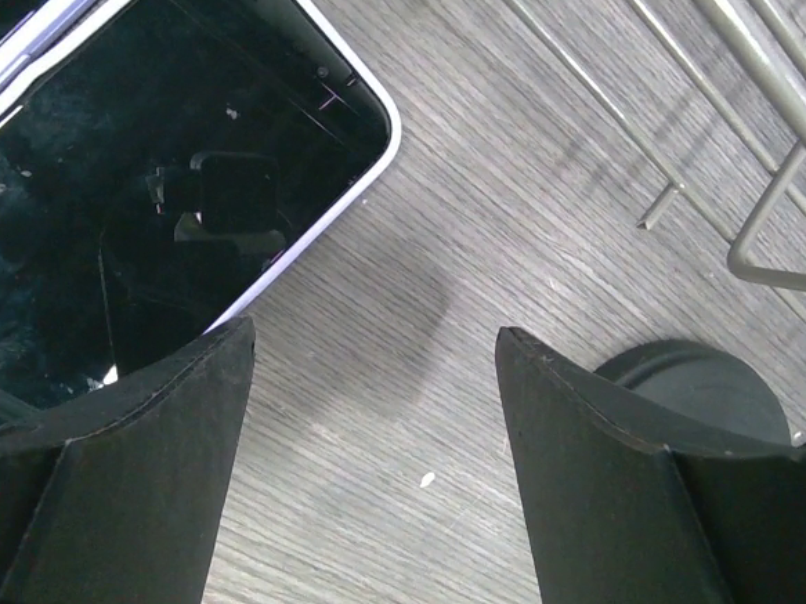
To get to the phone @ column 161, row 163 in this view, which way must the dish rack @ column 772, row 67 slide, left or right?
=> Left
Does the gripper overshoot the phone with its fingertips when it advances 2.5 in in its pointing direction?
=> Yep
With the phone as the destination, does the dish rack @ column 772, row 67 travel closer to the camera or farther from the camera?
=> Farther
